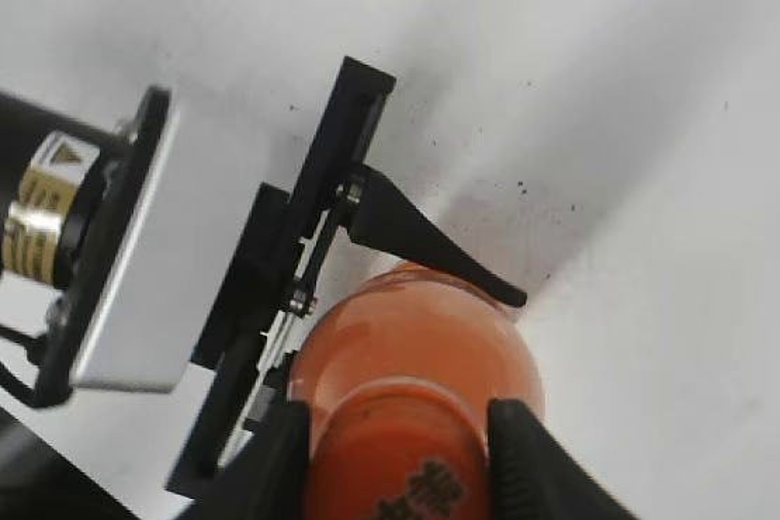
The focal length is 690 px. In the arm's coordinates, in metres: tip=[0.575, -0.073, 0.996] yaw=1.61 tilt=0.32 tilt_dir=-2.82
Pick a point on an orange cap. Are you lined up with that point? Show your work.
Orange cap: pixel (398, 509)
Spot straight below the gripper: (401, 455)
Gap right in the image ~ 0.001 m
Gap up in the image ~ -0.001 m
Image right, in the arm's axes = (cos(yaw), sin(yaw)) = (cos(1.61), sin(1.61)) = (-0.039, 0.999)
Image up, in the arm's axes = (-sin(yaw), cos(yaw)) = (-0.999, -0.039)
Move = gap right * image right + gap up * image up = 0.001 * (-0.039, 0.999) + (-0.001) * (-0.999, -0.039) = (0.001, 0.001) m
Target = tip + move = (0.575, -0.073) + (0.001, 0.001) = (0.576, -0.072) m
Distance to move = sqrt(0.001**2 + 0.001**2) = 0.001 m
Lined up (within 0.02 m)? 0.001 < 0.02, so yes
